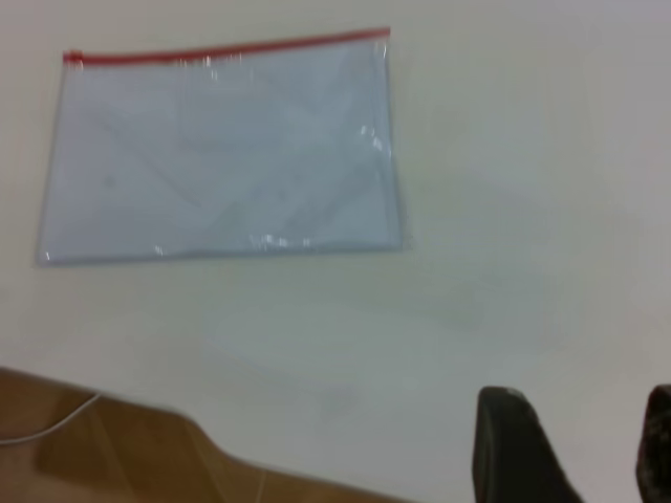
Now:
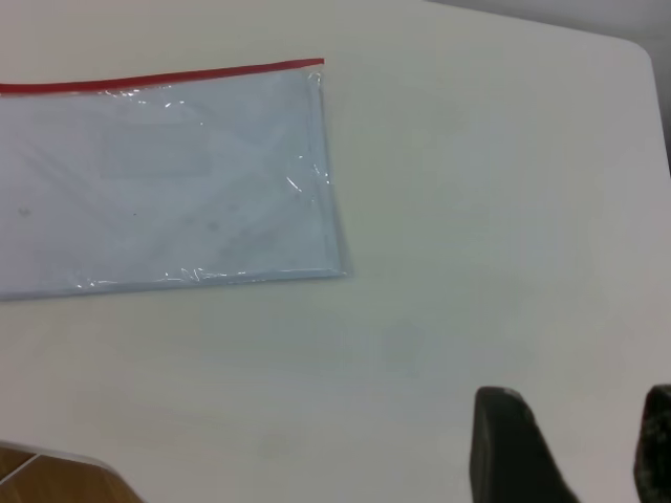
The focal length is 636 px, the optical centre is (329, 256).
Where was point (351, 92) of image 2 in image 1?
[417, 63]
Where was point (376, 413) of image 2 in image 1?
[429, 379]
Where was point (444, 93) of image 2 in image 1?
[510, 64]
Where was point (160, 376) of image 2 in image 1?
[233, 336]
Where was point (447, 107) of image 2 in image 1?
[512, 78]
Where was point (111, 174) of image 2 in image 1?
[188, 145]
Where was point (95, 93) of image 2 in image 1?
[173, 65]
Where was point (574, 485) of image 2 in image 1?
[615, 455]
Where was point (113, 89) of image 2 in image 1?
[189, 61]
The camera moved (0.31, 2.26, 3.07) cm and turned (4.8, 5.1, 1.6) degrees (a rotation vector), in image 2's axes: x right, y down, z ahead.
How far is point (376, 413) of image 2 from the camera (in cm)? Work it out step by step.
Same point in image 1: (429, 379)
Lens distortion: small
Without the rotation = (429, 379) rotated by (-4.8, -5.1, -1.6) degrees = (377, 432)
Shift in y = 432 - 413 = 19 px
Pixels from centre = 432 - 256 = 176 px
Depth = (focal length · move down - pixels from centre · move ahead) / shift = (636 · 2.26 - 176 · 3.07) / 19 = (1437.36 - 540.32) / 19 = 897.04 / 19 = 47.2 cm
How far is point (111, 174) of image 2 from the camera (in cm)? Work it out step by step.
Same point in image 1: (188, 145)
Lens distortion: small
Without the rotation = (188, 145) rotated by (-4.8, -5.1, -1.6) degrees = (127, 202)
Shift in y = 202 - 174 = 28 px
Pixels from centre = 202 - 256 = -54 px
Depth = (focal length · move down - pixels from centre · move ahead) / shift = (636 · 2.26 - (-54) · 3.07) / 28 = (1437.36 - (-165.78)) / 28 = 1603.14 / 28 = 57.3 cm
